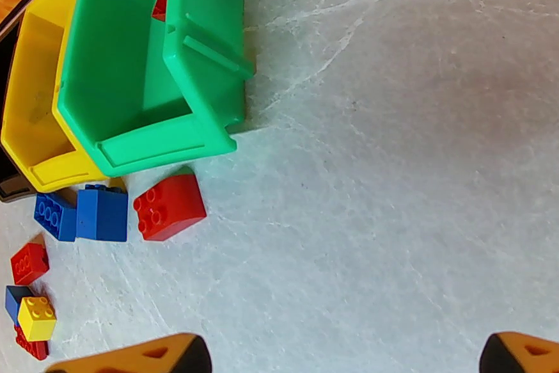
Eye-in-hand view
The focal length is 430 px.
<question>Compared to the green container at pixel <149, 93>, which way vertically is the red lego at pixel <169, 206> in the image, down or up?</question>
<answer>Down.</answer>
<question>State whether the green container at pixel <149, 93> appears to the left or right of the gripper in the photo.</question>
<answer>Left.</answer>
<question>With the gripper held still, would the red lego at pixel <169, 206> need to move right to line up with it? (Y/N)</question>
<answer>Y.</answer>
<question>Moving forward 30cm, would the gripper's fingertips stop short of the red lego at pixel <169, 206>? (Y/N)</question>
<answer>N.</answer>
